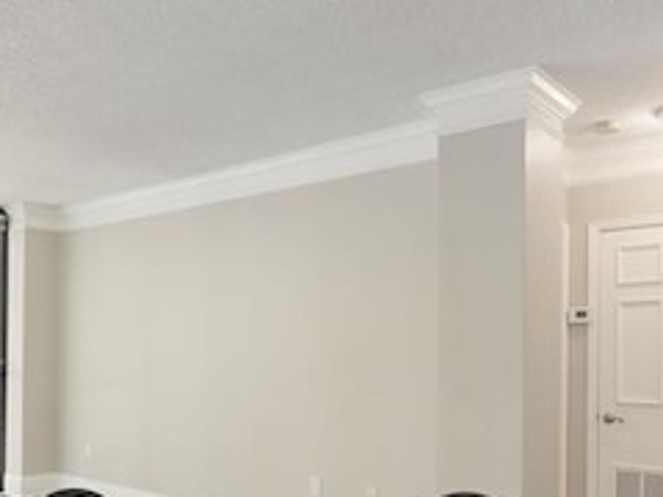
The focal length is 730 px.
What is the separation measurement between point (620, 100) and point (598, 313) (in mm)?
1408

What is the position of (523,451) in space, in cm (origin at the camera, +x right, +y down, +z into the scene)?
(89, 97, 341)

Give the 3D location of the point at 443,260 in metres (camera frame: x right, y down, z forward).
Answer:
(0.55, 0.09, 3.80)

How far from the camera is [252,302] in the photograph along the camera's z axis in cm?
501

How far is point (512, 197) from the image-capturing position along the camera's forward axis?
3.61 meters

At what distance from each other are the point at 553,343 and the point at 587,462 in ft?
4.31

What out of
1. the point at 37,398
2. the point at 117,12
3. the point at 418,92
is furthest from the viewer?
the point at 37,398

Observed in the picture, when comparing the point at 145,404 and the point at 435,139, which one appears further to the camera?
the point at 145,404

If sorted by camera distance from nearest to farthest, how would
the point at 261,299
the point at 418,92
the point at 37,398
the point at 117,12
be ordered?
the point at 117,12, the point at 418,92, the point at 261,299, the point at 37,398

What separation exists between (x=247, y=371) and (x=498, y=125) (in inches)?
92.8

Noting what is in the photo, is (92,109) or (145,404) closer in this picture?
(92,109)

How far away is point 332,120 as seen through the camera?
4.18 metres

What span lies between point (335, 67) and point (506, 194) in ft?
3.31

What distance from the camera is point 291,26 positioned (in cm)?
302

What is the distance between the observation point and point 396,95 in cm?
382

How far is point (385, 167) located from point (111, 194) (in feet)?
8.27

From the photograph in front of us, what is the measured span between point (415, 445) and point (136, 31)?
8.57 feet

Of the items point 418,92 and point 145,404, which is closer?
point 418,92

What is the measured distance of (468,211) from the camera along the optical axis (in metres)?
3.75

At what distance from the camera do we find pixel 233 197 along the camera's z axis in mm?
5236

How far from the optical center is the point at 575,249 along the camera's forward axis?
15.9 feet

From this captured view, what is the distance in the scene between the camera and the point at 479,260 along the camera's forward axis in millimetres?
3684

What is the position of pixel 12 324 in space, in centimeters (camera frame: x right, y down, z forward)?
(-286, 70, 629)
